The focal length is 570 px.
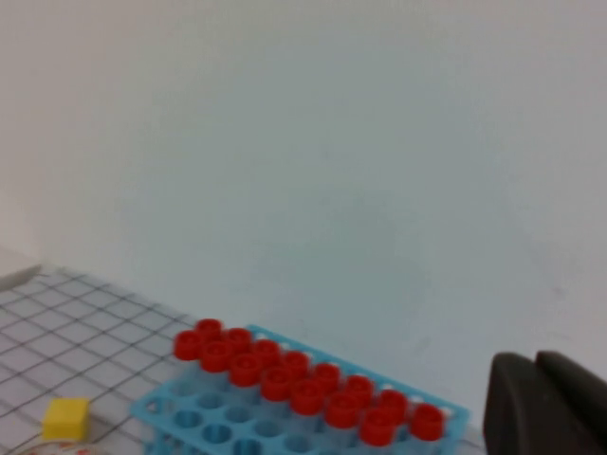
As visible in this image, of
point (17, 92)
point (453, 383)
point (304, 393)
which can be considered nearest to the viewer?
point (304, 393)

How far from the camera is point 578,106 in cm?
46.9

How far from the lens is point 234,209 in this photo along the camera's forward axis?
0.667 m

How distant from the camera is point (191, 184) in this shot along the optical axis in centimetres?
68.7

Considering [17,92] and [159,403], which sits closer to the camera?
[159,403]

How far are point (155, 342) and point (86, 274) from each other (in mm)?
200

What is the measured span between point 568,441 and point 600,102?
45.4 cm

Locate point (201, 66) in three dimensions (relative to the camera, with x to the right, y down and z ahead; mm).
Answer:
(-105, -187, 635)

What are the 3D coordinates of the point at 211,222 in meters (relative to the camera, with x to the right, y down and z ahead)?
(-0.103, -0.016, 0.689)

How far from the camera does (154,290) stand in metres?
0.770

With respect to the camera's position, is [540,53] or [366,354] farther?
[366,354]

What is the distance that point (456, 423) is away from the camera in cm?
53.0

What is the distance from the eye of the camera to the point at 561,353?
1.737ft

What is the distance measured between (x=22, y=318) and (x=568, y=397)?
28.51 inches

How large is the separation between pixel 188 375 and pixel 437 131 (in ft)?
1.035

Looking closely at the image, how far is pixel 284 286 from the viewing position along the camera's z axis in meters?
0.664

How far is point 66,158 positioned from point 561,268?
0.620 meters

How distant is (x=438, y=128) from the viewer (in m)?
0.526

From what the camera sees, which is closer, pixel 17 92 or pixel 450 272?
pixel 450 272

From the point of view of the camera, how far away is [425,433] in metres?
0.444

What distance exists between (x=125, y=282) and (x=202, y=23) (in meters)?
0.366

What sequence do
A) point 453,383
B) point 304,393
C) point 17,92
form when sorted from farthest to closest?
point 17,92
point 453,383
point 304,393

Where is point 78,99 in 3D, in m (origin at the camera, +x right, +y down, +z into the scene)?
(-0.279, -0.175, 0.739)
